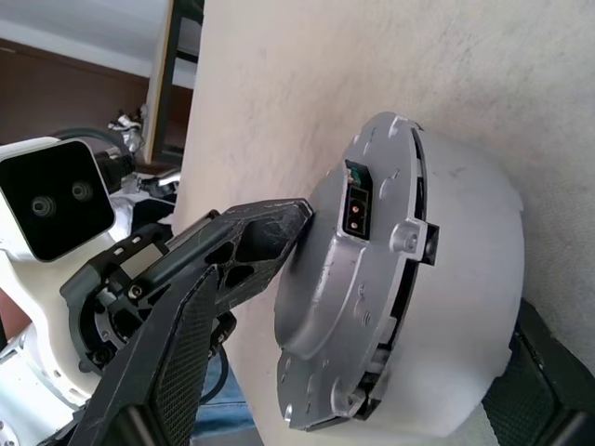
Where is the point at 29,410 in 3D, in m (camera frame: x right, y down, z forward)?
(-0.116, 0.083, 0.160)

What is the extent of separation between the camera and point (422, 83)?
0.420 ft

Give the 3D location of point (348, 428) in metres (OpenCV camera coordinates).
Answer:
(0.012, 0.043, 0.076)

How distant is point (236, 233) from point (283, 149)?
0.443ft

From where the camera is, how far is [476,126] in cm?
10.7

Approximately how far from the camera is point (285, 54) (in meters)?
0.24

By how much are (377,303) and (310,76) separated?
6.95 inches

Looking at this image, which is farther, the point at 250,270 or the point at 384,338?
the point at 250,270

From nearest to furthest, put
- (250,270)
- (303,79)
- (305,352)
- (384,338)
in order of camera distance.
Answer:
(384,338)
(305,352)
(250,270)
(303,79)

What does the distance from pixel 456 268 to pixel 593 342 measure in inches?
1.55

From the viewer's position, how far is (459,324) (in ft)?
0.22

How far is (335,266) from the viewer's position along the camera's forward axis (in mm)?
83

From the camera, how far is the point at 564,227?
84mm

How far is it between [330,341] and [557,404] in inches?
1.67

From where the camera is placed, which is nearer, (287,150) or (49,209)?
(49,209)

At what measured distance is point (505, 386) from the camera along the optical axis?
0.236 ft

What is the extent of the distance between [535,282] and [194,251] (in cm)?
9.5

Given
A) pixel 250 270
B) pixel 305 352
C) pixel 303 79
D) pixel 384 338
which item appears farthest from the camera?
pixel 303 79

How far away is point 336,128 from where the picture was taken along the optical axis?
0.602 ft

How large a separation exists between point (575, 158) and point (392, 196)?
0.04 m

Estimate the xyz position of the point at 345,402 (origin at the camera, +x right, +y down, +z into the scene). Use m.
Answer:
(0.010, 0.034, 0.068)

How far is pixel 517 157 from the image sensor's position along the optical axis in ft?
0.31

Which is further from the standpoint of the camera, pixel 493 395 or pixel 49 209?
pixel 49 209
